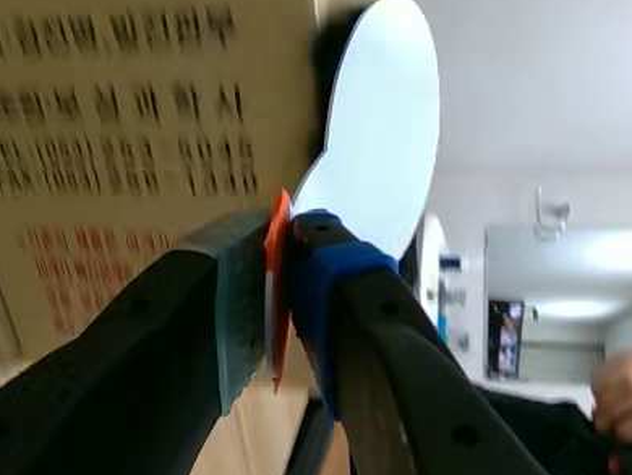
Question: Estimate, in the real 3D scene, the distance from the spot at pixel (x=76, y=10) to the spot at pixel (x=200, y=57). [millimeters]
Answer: about 30 mm

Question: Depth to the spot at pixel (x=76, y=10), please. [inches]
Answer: about 5.4 in

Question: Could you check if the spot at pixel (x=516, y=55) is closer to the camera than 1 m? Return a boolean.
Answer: false

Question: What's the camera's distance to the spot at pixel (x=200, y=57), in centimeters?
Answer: about 13.5 cm

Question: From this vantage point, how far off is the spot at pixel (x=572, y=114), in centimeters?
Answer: about 189.7 cm

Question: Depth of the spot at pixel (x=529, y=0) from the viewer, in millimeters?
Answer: about 1421 mm

